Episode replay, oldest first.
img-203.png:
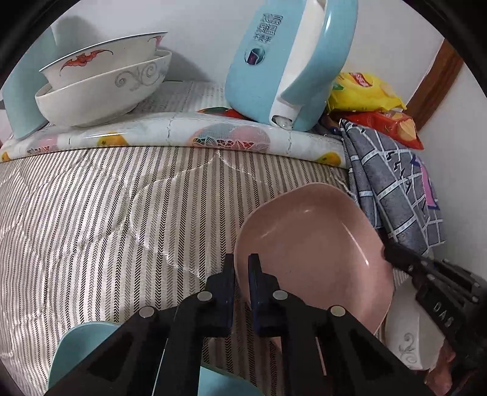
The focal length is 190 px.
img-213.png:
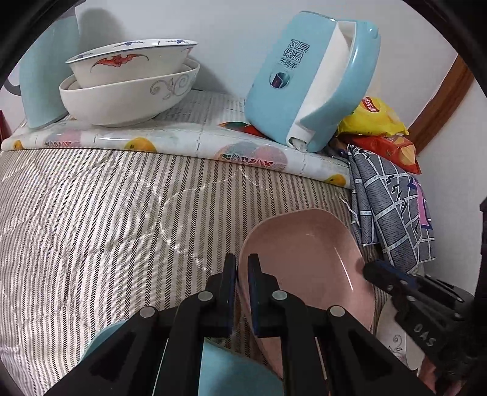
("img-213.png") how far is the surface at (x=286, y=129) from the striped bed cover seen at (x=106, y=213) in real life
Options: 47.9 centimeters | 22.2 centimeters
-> 22.2 centimeters
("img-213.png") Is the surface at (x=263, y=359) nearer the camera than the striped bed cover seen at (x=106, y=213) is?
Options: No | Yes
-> Yes
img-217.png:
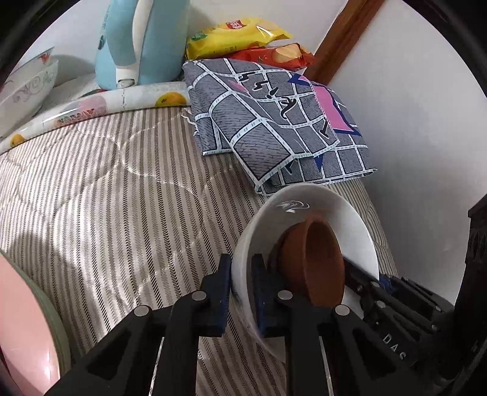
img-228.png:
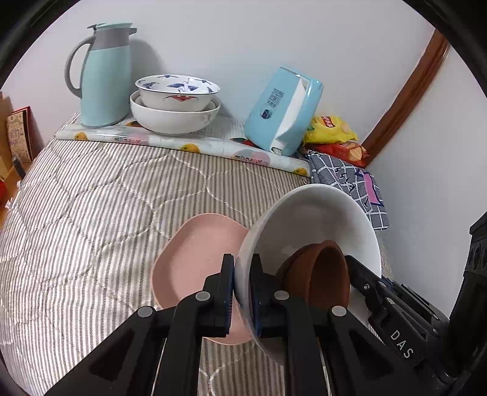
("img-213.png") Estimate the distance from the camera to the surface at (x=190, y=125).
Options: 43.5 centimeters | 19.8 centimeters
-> 19.8 centimeters
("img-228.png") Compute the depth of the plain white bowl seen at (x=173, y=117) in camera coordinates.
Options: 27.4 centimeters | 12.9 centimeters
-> 27.4 centimeters
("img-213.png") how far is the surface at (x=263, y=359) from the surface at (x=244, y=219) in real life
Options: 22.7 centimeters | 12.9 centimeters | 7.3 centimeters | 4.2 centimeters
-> 12.9 centimeters
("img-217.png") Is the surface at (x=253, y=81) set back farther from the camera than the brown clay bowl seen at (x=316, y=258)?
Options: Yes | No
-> Yes
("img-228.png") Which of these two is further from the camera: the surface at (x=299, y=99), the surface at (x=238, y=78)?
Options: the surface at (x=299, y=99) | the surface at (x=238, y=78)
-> the surface at (x=238, y=78)
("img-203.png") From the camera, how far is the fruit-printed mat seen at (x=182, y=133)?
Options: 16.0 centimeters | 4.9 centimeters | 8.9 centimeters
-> 16.0 centimeters
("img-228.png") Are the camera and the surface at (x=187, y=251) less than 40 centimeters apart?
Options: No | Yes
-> Yes
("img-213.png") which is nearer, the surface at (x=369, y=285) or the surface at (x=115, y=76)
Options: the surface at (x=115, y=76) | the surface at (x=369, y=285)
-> the surface at (x=115, y=76)
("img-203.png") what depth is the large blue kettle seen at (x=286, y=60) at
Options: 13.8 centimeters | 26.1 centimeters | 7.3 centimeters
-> 13.8 centimeters
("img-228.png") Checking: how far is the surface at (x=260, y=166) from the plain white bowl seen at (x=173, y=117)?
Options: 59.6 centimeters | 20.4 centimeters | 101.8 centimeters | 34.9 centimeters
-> 20.4 centimeters
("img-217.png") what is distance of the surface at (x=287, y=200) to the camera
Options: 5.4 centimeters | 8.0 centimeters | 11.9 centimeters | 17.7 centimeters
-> 11.9 centimeters
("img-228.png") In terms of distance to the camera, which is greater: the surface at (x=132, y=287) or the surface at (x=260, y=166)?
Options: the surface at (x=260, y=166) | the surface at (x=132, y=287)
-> the surface at (x=260, y=166)
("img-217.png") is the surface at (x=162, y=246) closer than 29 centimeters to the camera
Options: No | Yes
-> Yes
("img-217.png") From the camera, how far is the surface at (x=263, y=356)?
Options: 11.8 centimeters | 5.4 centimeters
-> 11.8 centimeters
